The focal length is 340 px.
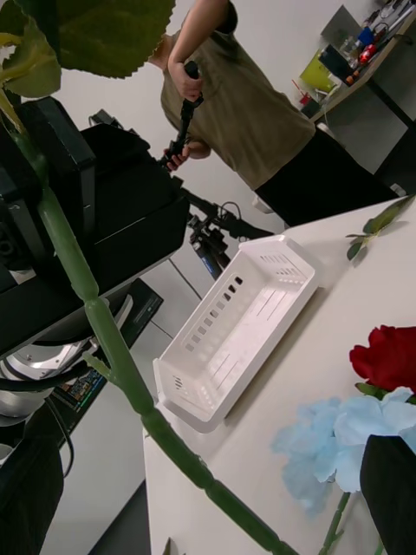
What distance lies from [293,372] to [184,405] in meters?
0.202

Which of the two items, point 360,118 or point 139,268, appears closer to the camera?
point 139,268

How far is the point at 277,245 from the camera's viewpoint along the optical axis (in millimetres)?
645

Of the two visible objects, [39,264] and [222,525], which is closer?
[39,264]

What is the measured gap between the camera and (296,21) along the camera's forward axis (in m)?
2.277

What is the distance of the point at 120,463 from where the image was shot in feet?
7.689

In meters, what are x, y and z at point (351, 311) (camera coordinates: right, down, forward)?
(0.222, 0.050, 0.510)

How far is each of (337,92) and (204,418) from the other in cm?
214.1

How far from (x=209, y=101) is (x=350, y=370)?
4.011 feet

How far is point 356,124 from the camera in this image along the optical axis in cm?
250.8

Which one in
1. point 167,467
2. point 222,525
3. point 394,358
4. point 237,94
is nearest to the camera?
point 394,358

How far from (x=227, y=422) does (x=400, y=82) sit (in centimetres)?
279.8

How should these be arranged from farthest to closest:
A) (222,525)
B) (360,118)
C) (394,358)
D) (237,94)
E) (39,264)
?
(360,118) > (237,94) > (222,525) > (394,358) > (39,264)

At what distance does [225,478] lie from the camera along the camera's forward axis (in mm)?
502

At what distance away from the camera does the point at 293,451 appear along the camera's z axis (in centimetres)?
25.2

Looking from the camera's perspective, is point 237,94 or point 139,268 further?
point 237,94

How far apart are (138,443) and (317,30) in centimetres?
310.2

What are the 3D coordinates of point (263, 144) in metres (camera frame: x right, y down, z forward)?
(0.241, -0.538, 1.360)

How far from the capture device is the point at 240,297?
847 mm

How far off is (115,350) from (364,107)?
9.754 feet

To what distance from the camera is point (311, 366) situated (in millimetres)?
506

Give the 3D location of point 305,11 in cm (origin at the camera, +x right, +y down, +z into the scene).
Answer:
(68.8, -180.4, 227.5)

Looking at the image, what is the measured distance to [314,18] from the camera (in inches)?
90.22
